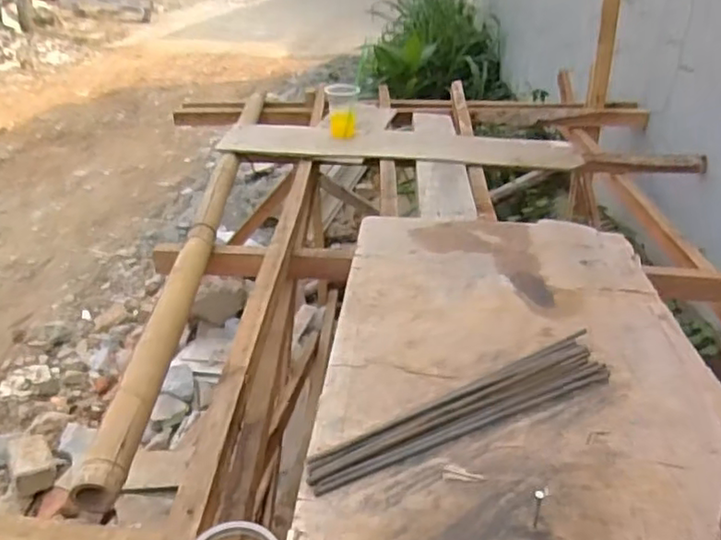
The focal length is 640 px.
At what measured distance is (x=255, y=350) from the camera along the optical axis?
914 mm

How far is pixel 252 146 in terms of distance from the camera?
5.414 ft

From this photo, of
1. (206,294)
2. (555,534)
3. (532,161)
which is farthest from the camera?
(206,294)

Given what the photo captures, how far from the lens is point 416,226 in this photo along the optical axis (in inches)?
47.84

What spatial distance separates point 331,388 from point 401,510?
0.646ft

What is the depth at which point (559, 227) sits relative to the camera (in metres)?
1.192

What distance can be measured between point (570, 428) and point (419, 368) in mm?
194

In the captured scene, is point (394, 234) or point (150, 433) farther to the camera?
point (150, 433)

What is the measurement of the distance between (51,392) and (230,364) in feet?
5.972

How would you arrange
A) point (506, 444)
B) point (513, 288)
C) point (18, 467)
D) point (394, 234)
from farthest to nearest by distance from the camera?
1. point (18, 467)
2. point (394, 234)
3. point (513, 288)
4. point (506, 444)

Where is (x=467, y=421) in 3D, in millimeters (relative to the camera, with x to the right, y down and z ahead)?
(123, 173, 727)

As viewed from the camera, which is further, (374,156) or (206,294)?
(206,294)

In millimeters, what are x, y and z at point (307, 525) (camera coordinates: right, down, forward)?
(-51, 244, 609)

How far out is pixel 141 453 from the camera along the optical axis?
1832mm

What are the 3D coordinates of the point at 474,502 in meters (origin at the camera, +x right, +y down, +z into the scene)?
(0.111, 0.226, 0.620)

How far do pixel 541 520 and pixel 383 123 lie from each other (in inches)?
54.90

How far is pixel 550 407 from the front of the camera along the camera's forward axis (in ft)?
2.476

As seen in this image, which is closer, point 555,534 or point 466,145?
point 555,534

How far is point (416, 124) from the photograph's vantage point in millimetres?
1899

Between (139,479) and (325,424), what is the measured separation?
128.6 cm

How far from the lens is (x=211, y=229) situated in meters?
1.263

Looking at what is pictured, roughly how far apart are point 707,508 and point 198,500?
50.7 centimetres

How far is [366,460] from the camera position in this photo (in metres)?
0.673
